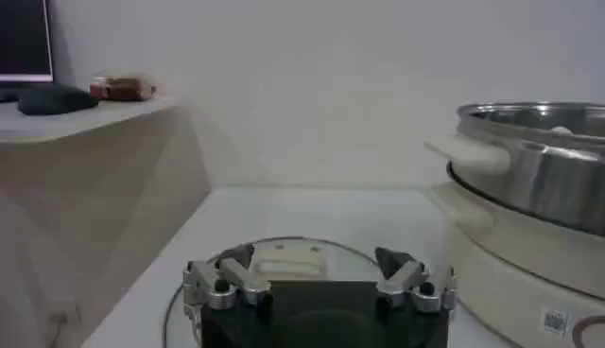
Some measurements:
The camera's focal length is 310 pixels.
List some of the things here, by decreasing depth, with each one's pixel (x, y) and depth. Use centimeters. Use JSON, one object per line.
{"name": "black computer mouse", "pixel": [55, 99], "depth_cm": 43.2}
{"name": "glass pot lid", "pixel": [284, 258], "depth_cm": 43.2}
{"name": "white electric cooker", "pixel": [537, 283], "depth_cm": 28.9}
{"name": "stainless steel steamer pot", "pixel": [545, 161], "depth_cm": 25.7}

